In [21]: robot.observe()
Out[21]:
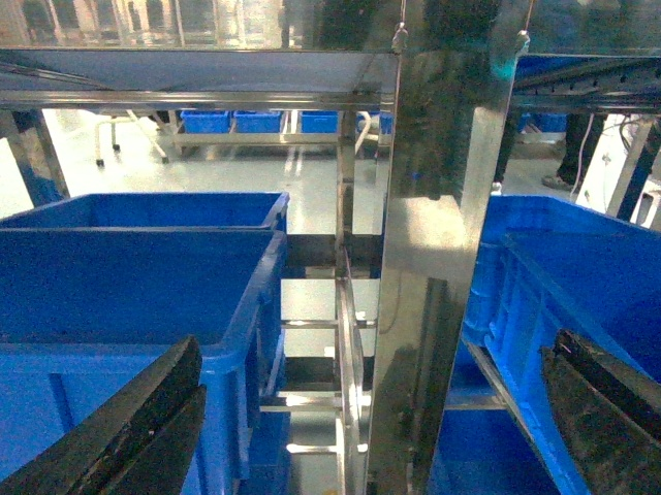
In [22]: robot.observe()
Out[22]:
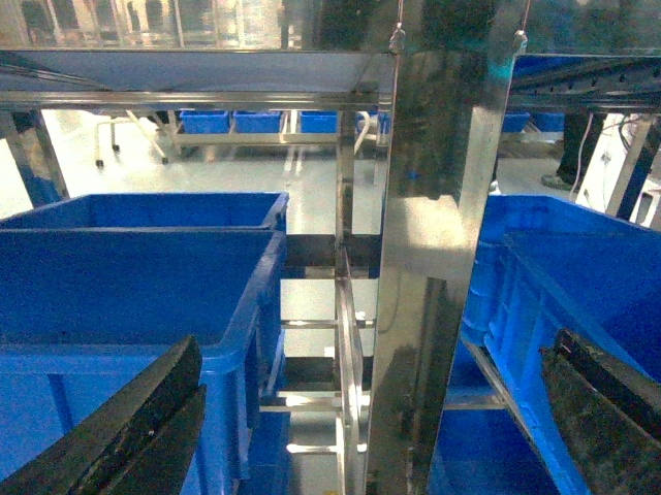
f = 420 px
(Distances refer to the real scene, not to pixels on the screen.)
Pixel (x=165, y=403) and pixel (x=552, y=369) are 87 mm apart.
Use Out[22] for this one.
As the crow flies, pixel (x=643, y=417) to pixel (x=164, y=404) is 89 mm.
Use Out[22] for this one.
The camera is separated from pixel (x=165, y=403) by 81 mm.
